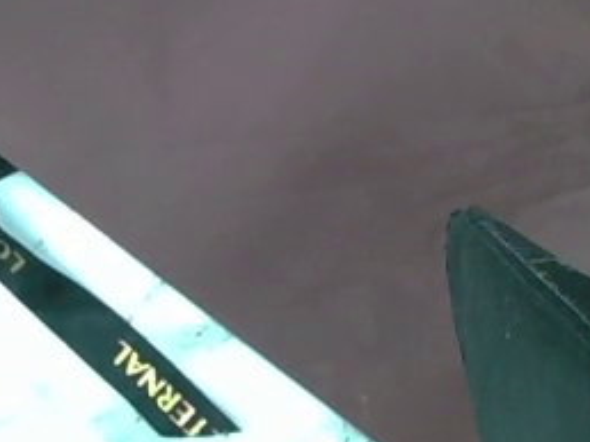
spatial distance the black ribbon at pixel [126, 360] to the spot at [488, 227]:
28 cm
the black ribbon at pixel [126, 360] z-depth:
39 cm
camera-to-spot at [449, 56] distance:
39 cm
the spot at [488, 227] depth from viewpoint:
13 cm
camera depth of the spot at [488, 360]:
13 cm
